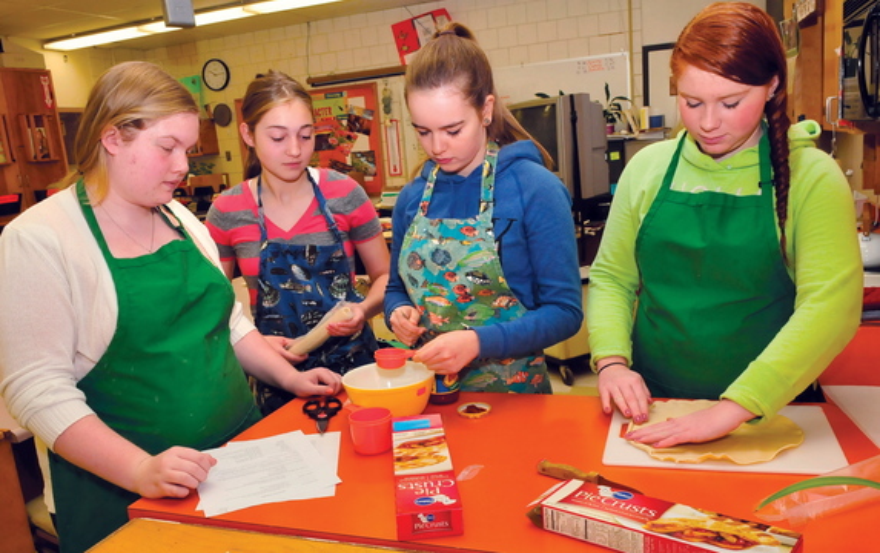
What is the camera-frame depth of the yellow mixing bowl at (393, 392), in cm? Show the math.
Edges: (343, 387), (433, 379)
Real span across the view ≈ 18.9 cm
Span in pixels = √((433 − 343)² + (387 − 379)²) = 90 px
Focal length ≈ 670 px
Distance from the camera = focal length × real span / span in pixels = 670 × 18.9 / 90 = 140.7 cm
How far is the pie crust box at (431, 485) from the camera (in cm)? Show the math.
Edges: (422, 415), (430, 539)
Real span across the view ≈ 19.0 cm
Span in pixels = √((430 − 422)² + (539 − 415)²) = 124 px
Distance from the camera = focal length × real span / span in pixels = 670 × 19.0 / 124 = 102.7 cm
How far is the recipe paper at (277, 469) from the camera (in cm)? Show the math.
Edges: (198, 488), (338, 463)
Real span across the view ≈ 25.6 cm
Span in pixels = √((338 − 198)² + (488 − 463)²) = 142 px
Distance from the camera = focal length × real span / span in pixels = 670 × 25.6 / 142 = 120.8 cm
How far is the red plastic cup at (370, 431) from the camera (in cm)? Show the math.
Edges: (370, 407), (370, 455)
Real span across the view ≈ 9.0 cm
Span in pixels = 455 − 407 = 48 px
Distance from the camera = focal length × real span / span in pixels = 670 × 9.0 / 48 = 125.6 cm
